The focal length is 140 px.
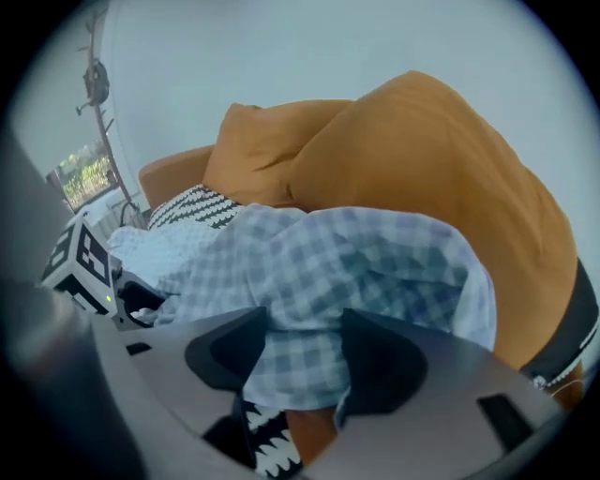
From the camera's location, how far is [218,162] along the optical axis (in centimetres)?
41.0

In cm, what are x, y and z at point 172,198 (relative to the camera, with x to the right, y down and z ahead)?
(-47.8, -15.0, 41.2)

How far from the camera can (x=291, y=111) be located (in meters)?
0.28

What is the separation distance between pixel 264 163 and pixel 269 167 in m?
0.02

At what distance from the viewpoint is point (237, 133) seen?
369 millimetres

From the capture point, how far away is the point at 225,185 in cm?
40.1

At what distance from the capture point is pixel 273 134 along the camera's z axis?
1.015 ft

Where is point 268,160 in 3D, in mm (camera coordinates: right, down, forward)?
(-84, -197, 330)

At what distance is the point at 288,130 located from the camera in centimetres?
28.8

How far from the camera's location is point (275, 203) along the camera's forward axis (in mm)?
338

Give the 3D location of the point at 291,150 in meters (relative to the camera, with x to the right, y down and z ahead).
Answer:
(-0.025, -0.207, 0.302)

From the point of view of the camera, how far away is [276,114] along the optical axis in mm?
303

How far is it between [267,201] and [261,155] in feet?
0.42

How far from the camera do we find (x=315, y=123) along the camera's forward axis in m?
0.27
